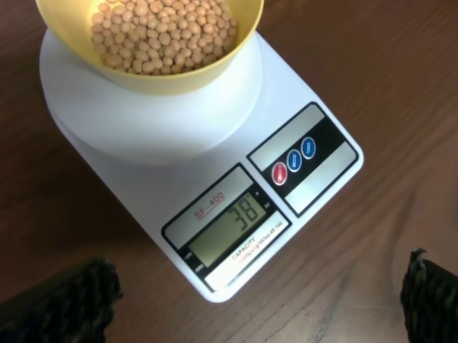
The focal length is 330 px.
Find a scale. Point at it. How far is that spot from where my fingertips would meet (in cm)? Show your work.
Where the fingertips would meet: pixel (260, 278), depth ≈ 9.5 cm
Scale: pixel (223, 160), depth ≈ 21.7 cm
Ahead = object depth − fingertip depth = 21.7 − 9.5 = 12.2 cm
Right of the fingertips ≈ -2.6 cm
Down from the fingertips ≈ -3.5 cm
Straight-line distance = √(ahead² + right² + down²) = √(12.2² + (-2.6)² + (-3.5)²) = 13.0 cm
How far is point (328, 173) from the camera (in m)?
0.234
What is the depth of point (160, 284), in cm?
21.1
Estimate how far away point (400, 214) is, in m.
0.251
